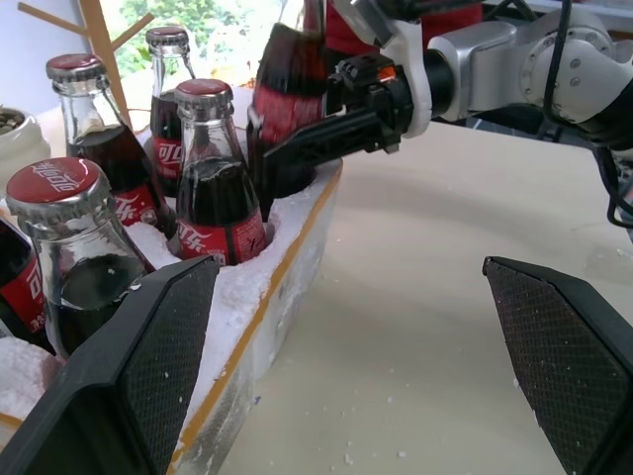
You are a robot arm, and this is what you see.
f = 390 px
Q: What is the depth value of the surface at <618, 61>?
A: ~24.3 cm
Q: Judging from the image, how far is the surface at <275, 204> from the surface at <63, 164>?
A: ~14.8 cm
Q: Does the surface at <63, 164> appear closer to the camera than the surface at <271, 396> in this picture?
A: yes
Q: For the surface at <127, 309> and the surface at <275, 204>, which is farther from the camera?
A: the surface at <275, 204>
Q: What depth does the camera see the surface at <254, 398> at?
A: ~26.3 cm
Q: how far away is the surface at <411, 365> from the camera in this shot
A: ~28.6 cm
